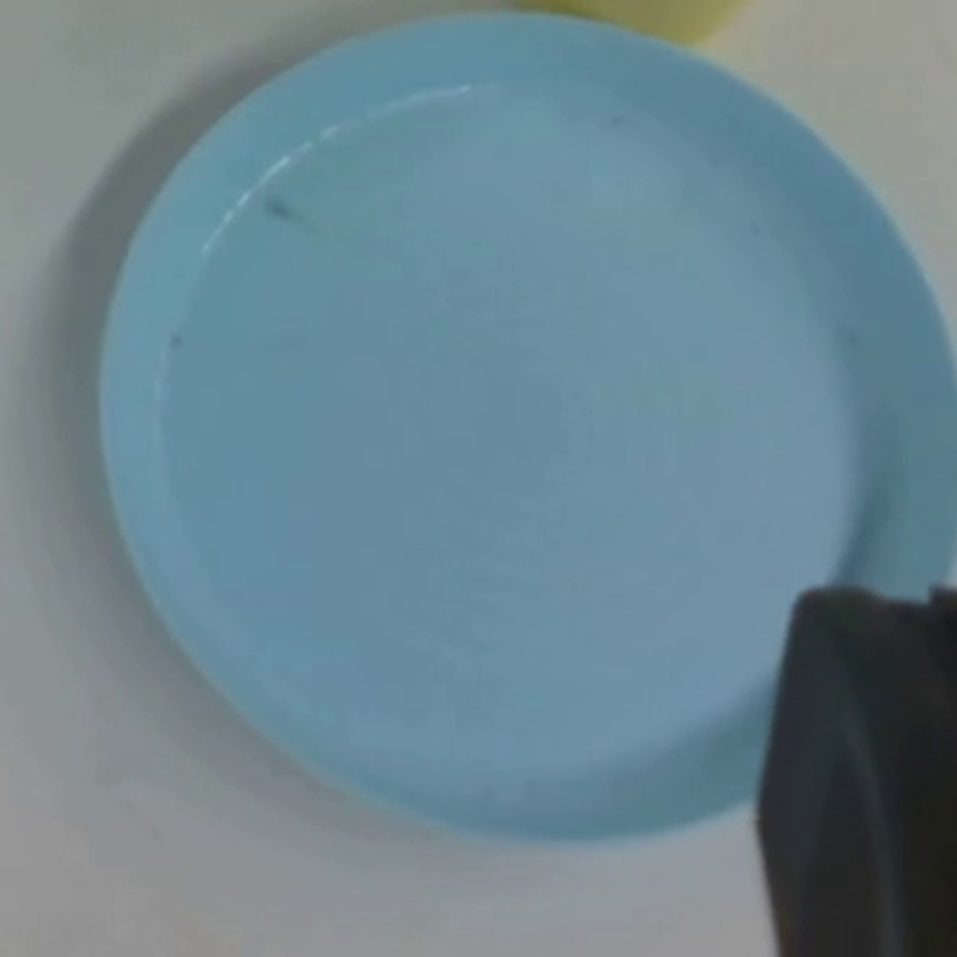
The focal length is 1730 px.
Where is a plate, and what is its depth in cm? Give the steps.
Position in the image: (524, 418)
Edge pixels: (256, 726), (784, 110)
Size in the image = sqrt((784 - 256)^2 + (726 - 110)^2) = 811 px
Physical size: about 19.4 cm
Distance = focal length * physical size / size in the image = 1730 * 19.4 / 811 = 41.4 cm
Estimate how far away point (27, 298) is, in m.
0.420
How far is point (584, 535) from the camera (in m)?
0.391
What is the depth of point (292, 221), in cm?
42.2
